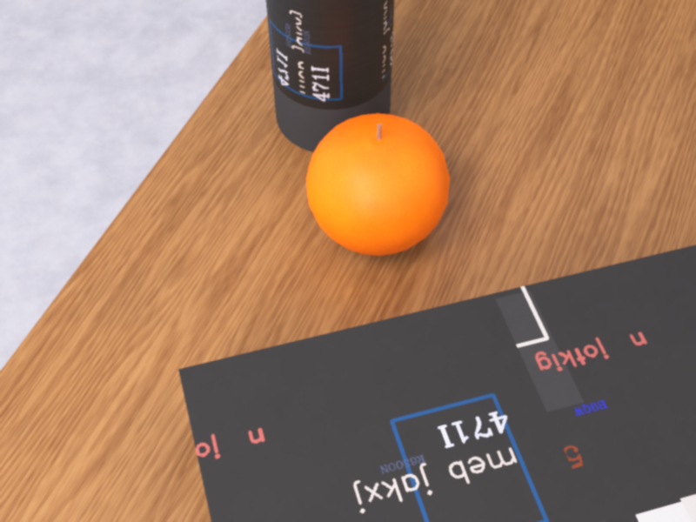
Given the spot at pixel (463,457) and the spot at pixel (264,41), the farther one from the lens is the spot at pixel (264,41).
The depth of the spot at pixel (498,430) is 487 mm.
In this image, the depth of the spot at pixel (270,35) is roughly 625 mm.
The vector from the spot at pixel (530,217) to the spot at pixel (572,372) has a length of 153 mm.
